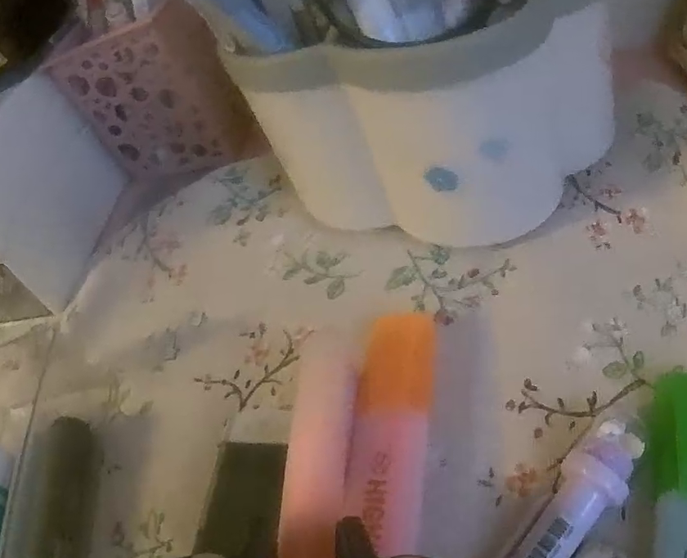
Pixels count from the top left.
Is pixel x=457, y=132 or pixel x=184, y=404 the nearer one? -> pixel x=457, y=132
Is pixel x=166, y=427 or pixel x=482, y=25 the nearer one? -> pixel x=482, y=25
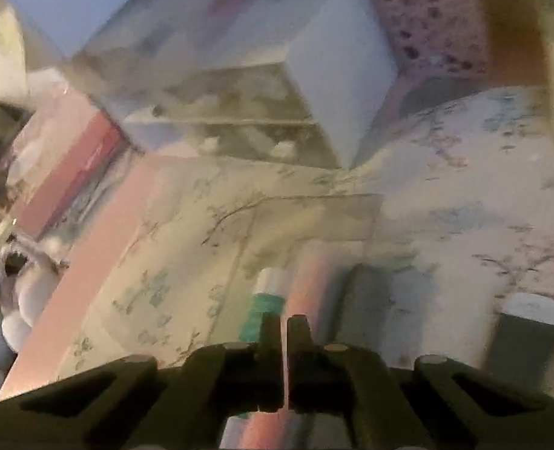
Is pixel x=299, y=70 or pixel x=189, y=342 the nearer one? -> pixel x=299, y=70
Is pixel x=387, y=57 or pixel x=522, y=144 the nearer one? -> pixel x=522, y=144
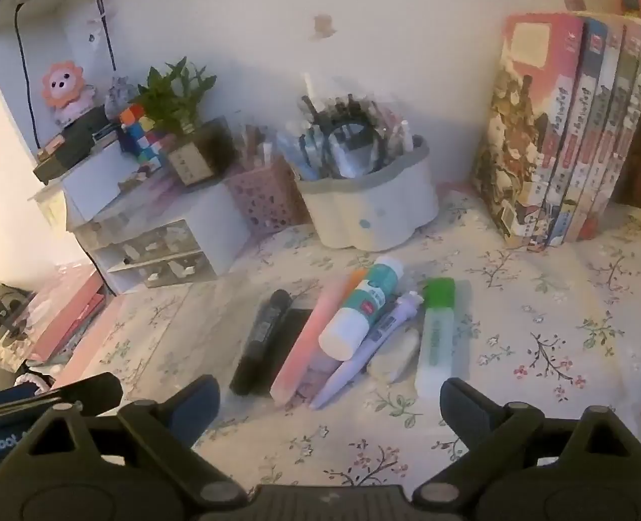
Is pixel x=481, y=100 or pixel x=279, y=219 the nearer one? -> pixel x=481, y=100
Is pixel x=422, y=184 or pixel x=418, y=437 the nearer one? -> pixel x=418, y=437
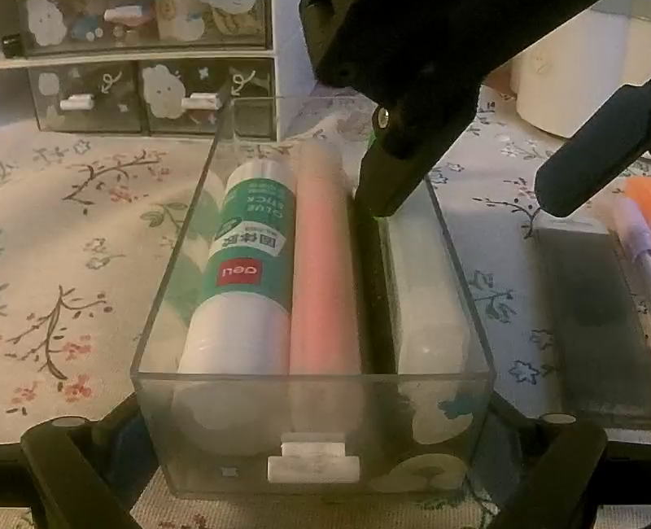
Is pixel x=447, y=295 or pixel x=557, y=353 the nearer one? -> pixel x=447, y=295
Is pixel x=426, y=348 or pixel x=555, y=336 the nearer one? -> pixel x=426, y=348
